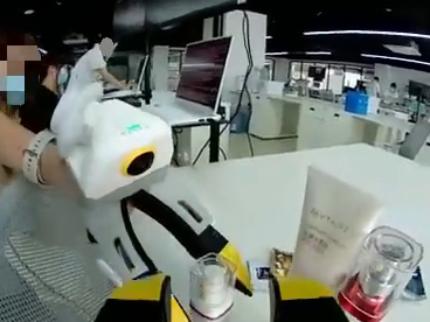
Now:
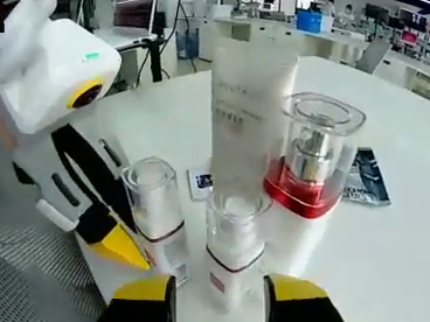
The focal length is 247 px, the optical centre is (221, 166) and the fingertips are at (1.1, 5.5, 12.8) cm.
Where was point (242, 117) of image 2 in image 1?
[328, 243]
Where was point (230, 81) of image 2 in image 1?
[321, 210]
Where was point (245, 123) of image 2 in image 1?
[330, 247]
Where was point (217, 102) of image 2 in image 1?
[306, 225]
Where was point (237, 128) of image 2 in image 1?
[320, 248]
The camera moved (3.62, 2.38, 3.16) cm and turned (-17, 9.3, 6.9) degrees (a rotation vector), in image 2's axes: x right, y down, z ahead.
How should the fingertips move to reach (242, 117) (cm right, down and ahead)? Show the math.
Match in image 1: (328, 243)
Lens distortion: too large to triangulate
Depth ≈ 13.5 cm
Right of the camera = (x - centre x) · depth / focal length = (242 - 221) · 13.5 / 247 = 1.1 cm
Down from the camera = (y - centre y) · depth / focal length = (117 - 166) · 13.5 / 247 = -2.7 cm
From the fingertips = (right, down, depth) - fingertips = (1.1, -2.7, 13.5) - (1.1, 5.5, 12.8) = (0.0, -8.2, 0.7) cm
Would the fingertips close on that exact spot? no
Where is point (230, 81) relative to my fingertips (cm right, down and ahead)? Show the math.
Match in image 1: (321, 210)
Lens distortion: too large to triangulate
Depth ≈ 13.3 cm
Right of the camera ≈ 0.5 cm
Down from the camera ≈ -4.8 cm
From the fingertips = (right, down, depth) - fingertips = (0.5, -4.8, 13.3) - (1.1, 5.5, 12.8) = (-0.6, -10.3, 0.5) cm
Would the fingertips close on that exact spot? no
